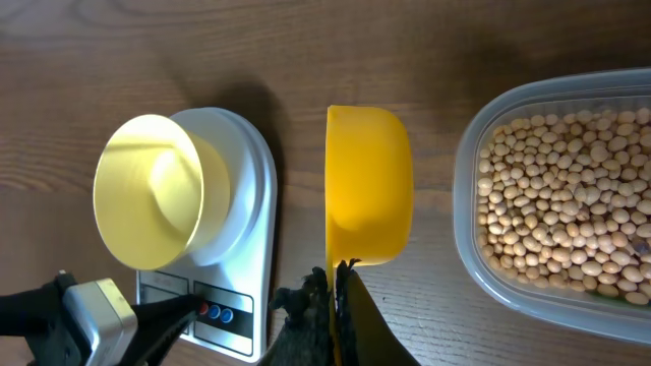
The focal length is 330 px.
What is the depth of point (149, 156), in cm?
28.7
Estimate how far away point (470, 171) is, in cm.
17.6
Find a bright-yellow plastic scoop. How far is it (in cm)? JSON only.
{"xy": [368, 183], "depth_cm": 10.1}
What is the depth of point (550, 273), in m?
0.17
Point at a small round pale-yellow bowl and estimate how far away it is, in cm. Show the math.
Pixel: (153, 193)
Opposite edges: (96, 220), (219, 154)
Size in pixels = √((219 - 96)² + (220 - 154)²) = 140 px
True size ≈ 11.8 cm
Depth = focal length · true size / size in pixels = 330 · 11.8 / 140 = 27.8 cm
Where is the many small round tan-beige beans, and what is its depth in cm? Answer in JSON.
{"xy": [570, 203], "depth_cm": 16.8}
